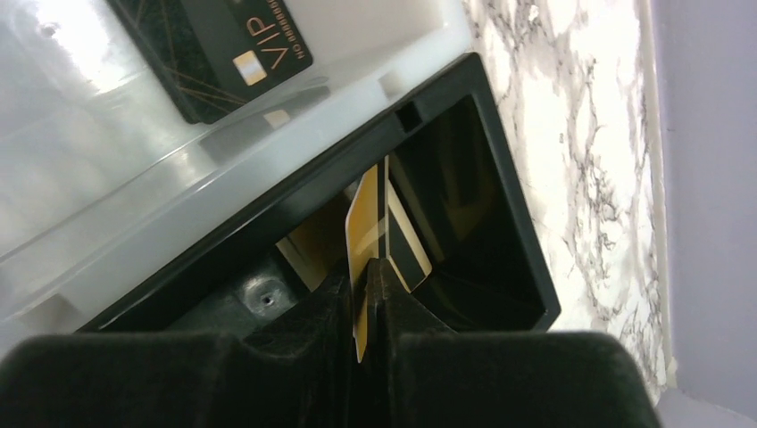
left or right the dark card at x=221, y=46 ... left
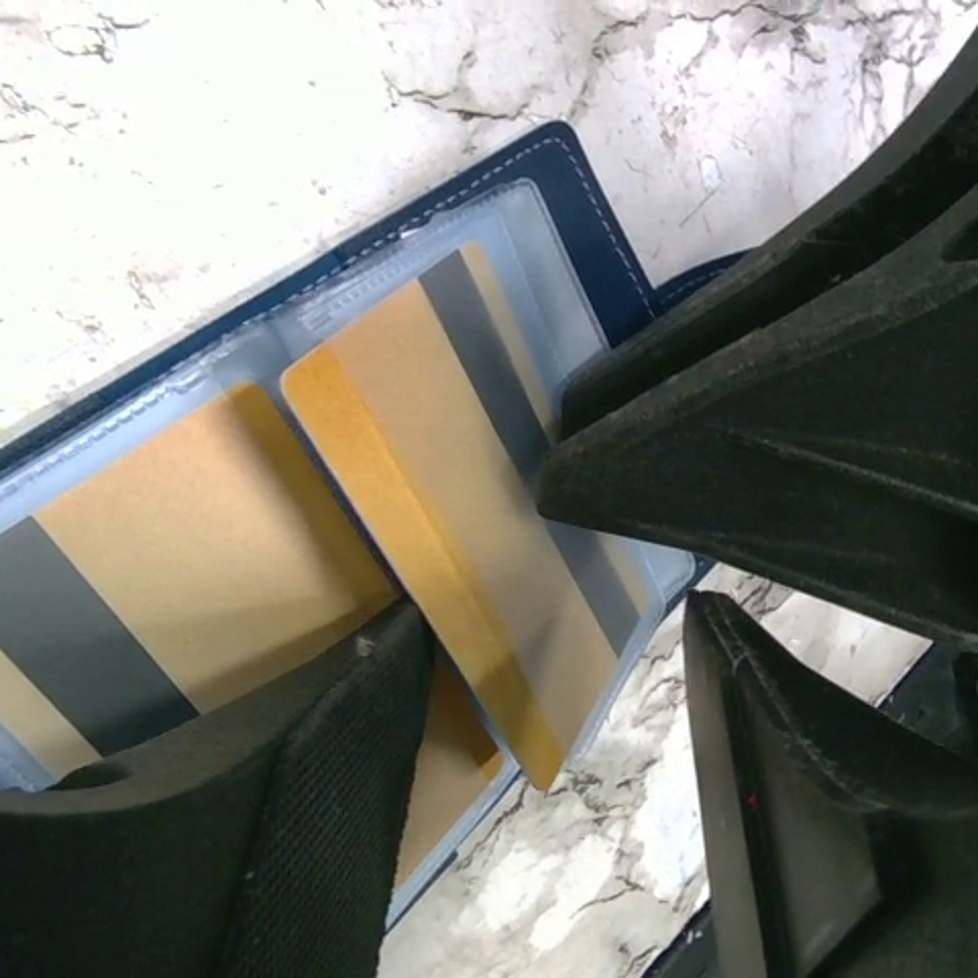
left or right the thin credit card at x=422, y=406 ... left
